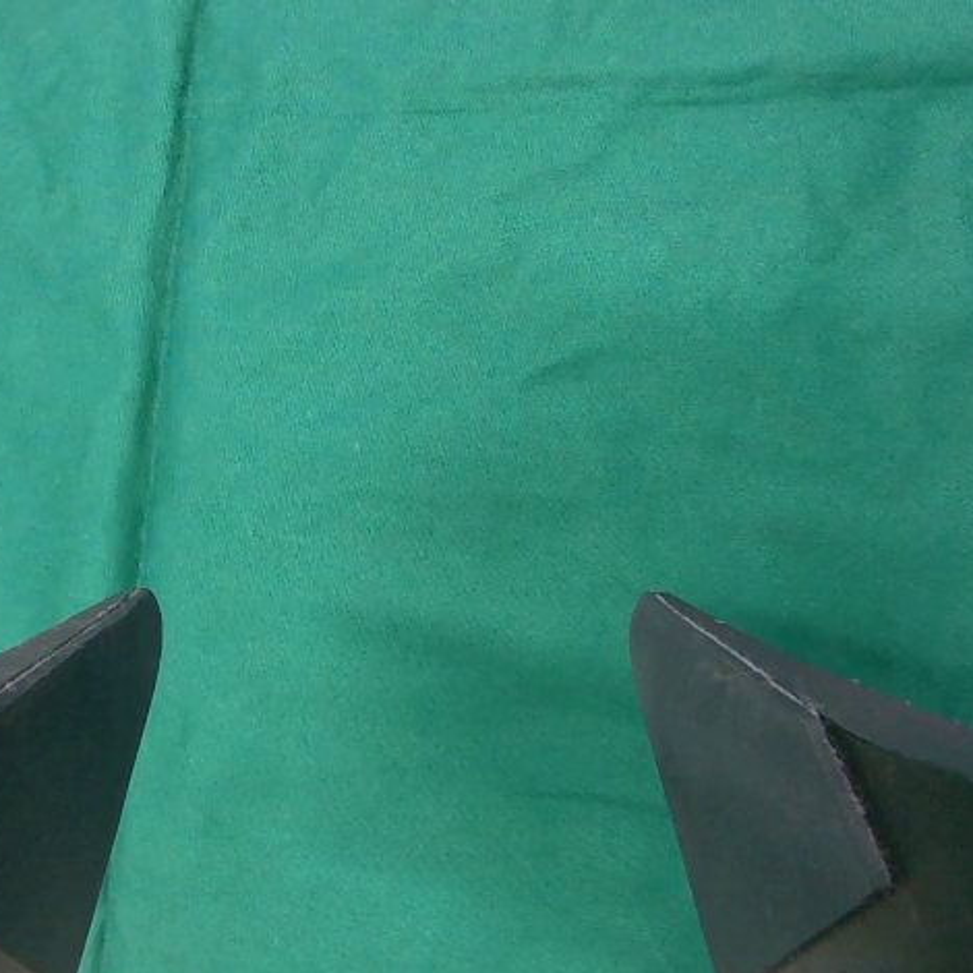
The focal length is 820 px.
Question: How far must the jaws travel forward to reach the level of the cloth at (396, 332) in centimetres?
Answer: 10.0

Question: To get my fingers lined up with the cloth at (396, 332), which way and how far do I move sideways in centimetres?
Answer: right 0.3

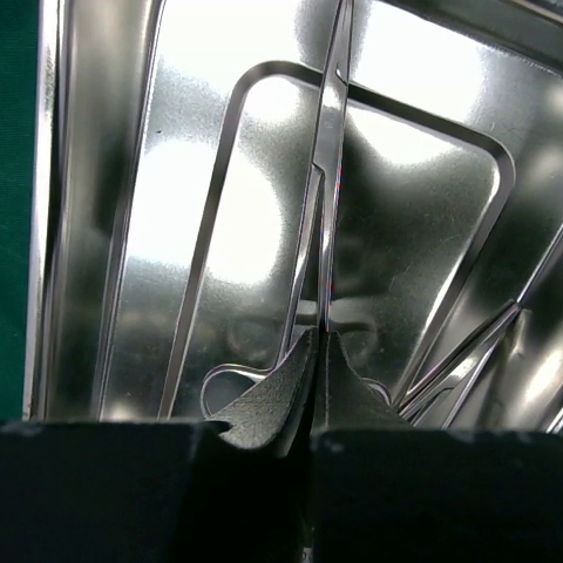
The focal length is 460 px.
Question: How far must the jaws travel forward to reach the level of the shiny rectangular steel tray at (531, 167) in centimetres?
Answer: 4.4

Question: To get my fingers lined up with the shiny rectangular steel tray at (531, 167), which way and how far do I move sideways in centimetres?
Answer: right 6.7

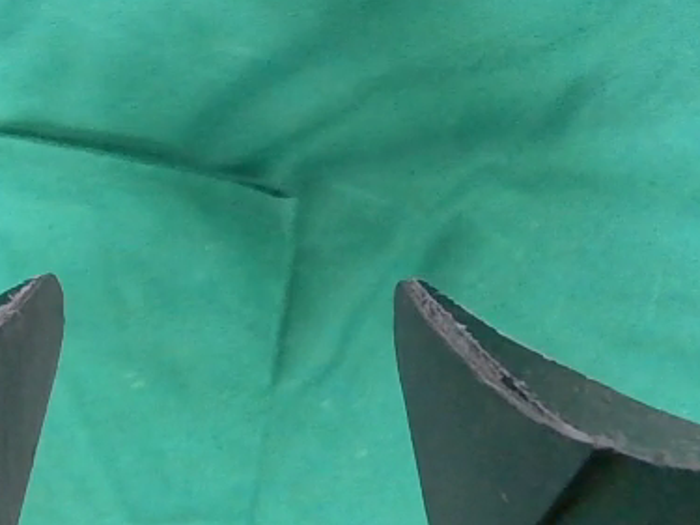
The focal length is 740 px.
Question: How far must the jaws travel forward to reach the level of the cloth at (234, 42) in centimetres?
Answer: 7.3

